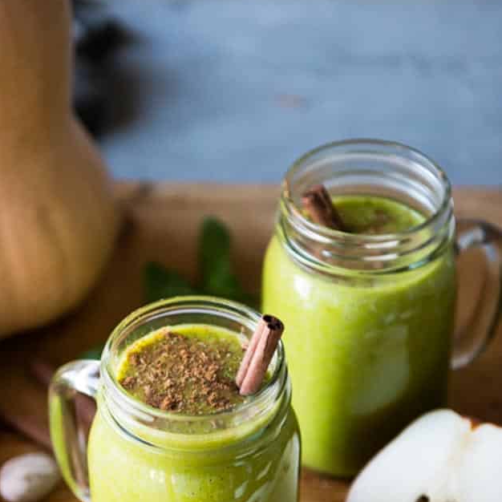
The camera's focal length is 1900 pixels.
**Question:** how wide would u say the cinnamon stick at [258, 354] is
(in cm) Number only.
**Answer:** 0.9

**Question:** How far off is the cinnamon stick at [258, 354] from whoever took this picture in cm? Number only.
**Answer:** 66.4

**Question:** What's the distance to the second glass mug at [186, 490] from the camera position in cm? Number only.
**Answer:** 68.0

